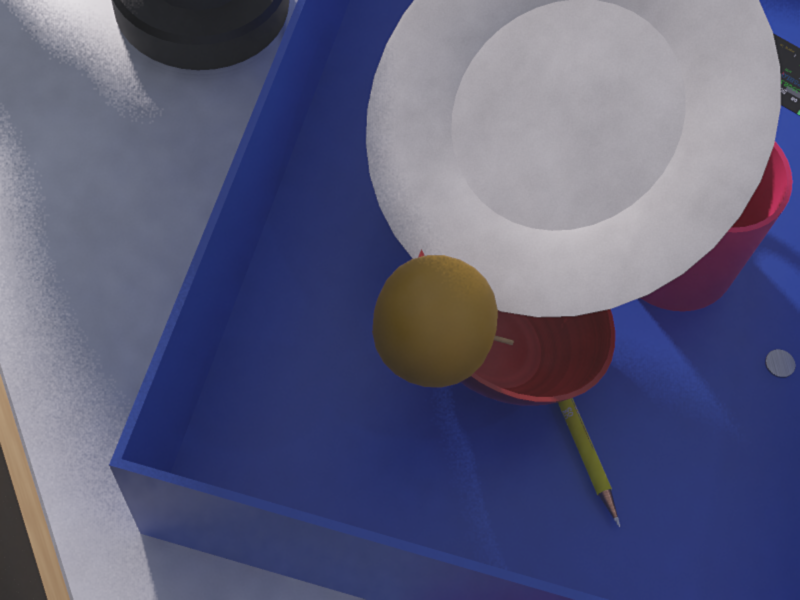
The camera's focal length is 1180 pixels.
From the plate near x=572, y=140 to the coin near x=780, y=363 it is 20.4 centimeters.
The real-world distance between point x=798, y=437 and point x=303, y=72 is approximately 37.9 centimeters.
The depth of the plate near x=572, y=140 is 66.2 centimeters.
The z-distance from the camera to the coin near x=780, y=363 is 73.6 centimeters.
